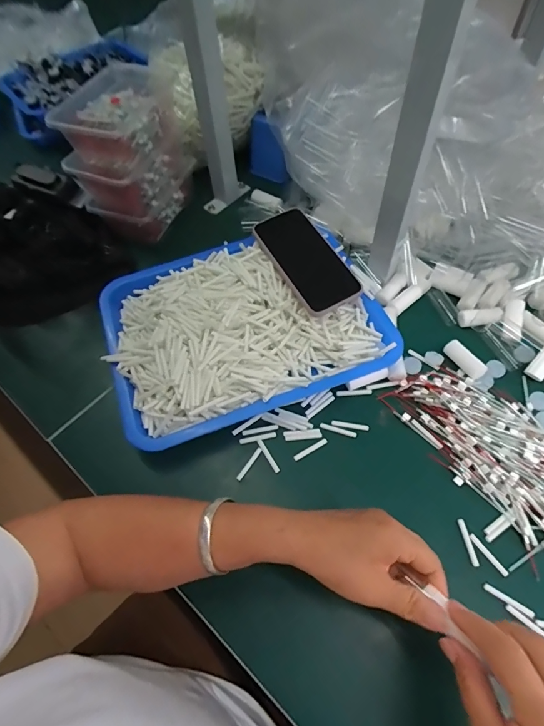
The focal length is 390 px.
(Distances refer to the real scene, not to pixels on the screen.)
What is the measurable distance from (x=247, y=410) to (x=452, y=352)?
254 mm

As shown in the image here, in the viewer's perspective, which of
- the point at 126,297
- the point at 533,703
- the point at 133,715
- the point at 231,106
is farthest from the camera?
the point at 231,106

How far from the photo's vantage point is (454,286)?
1.660 feet

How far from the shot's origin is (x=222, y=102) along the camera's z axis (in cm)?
50.6

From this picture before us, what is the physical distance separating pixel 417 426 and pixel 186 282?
1.045 feet

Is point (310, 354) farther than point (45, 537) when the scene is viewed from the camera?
Yes

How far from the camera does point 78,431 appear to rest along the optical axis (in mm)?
448

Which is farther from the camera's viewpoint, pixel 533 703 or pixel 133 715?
pixel 133 715

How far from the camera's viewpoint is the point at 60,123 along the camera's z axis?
1.351 feet

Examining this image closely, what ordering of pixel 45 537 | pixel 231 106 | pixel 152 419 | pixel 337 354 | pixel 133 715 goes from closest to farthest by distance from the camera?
pixel 133 715
pixel 45 537
pixel 152 419
pixel 337 354
pixel 231 106

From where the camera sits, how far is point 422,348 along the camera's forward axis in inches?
18.67

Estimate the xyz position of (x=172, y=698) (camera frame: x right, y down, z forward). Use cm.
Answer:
(-7.7, 25.9, 29.8)

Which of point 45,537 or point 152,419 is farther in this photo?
point 152,419

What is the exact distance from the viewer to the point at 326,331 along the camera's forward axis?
0.471 metres

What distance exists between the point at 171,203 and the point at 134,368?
0.283m

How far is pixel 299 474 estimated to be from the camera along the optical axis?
1.331 feet

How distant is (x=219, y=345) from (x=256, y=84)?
405 millimetres

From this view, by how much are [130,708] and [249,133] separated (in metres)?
0.689

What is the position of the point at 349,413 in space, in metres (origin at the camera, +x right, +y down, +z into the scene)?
(0.087, 0.057, 0.437)

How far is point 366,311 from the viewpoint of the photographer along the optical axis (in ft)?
1.566

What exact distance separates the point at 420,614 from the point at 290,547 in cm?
9.9

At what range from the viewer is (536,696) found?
20.8 centimetres

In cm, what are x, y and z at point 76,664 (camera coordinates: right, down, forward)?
(-13.2, 20.3, 26.0)
